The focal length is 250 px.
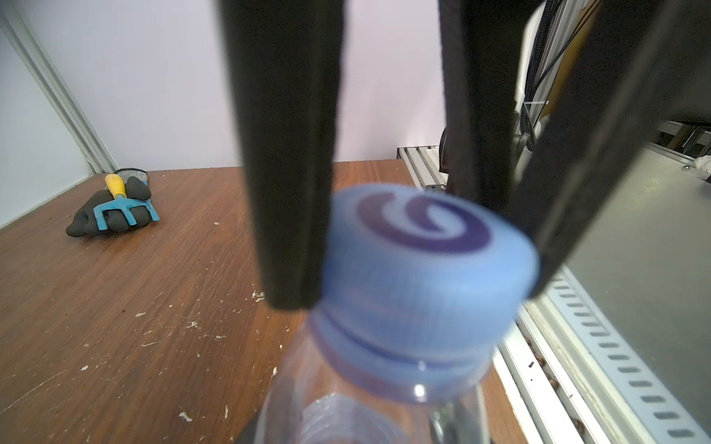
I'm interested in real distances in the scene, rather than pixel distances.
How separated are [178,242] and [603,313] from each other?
0.53m

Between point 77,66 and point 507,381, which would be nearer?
point 507,381

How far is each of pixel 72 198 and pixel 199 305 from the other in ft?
1.53

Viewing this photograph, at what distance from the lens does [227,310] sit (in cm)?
27.3

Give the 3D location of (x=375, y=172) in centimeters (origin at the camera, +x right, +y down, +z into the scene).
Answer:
(4.1, -13.5, 51.8)

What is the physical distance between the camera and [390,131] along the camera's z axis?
570mm

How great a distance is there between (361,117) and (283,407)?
560mm

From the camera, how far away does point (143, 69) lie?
491mm

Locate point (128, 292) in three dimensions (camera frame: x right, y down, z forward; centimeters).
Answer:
(-27.4, 5.7, 29.9)

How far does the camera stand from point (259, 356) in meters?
0.23

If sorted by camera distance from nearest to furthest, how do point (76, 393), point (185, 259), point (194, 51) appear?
point (76, 393) → point (185, 259) → point (194, 51)

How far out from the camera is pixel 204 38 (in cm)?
46.9

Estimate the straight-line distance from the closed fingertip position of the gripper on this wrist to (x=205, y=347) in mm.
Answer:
211

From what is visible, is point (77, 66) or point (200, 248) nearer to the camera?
point (200, 248)

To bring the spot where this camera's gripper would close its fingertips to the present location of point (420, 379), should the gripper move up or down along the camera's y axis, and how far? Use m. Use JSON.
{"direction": "up", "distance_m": 0.021}

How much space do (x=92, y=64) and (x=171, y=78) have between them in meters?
0.14

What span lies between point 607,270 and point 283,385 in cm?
38.5

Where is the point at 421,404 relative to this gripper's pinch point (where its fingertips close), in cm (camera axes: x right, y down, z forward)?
(1.7, -1.0, -2.9)

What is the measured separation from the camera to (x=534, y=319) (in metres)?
0.25

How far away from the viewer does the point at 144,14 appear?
0.45 meters

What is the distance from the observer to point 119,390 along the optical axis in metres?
0.21

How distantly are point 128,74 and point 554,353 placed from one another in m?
0.80

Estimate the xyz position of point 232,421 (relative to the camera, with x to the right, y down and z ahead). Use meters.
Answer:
(-0.097, 0.131, 0.194)

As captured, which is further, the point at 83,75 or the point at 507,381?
the point at 83,75

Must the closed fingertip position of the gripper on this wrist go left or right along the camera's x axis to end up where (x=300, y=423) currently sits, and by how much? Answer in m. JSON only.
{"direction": "left", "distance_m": 0.017}

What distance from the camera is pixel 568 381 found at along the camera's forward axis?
0.21 metres

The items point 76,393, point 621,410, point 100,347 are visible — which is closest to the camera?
point 621,410
